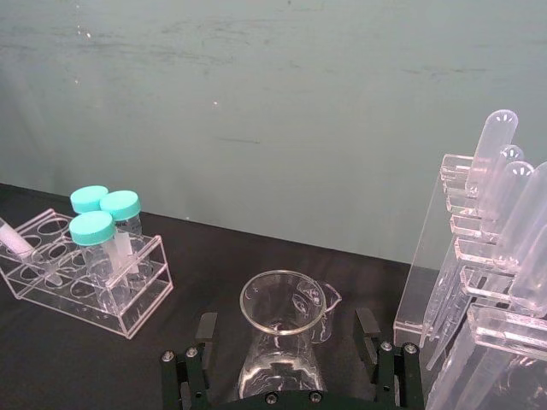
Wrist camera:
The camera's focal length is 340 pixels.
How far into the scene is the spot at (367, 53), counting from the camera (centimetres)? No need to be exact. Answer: 62 centimetres.
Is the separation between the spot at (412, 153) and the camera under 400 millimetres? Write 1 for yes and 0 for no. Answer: 0
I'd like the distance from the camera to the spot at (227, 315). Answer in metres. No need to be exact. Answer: 0.35 metres.
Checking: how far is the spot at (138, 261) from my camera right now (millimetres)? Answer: Roughly 321 millimetres from the viewpoint.
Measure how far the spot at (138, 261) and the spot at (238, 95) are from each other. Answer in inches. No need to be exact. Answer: Approximately 21 inches.
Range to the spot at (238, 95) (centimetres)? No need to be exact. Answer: That's 75 centimetres.
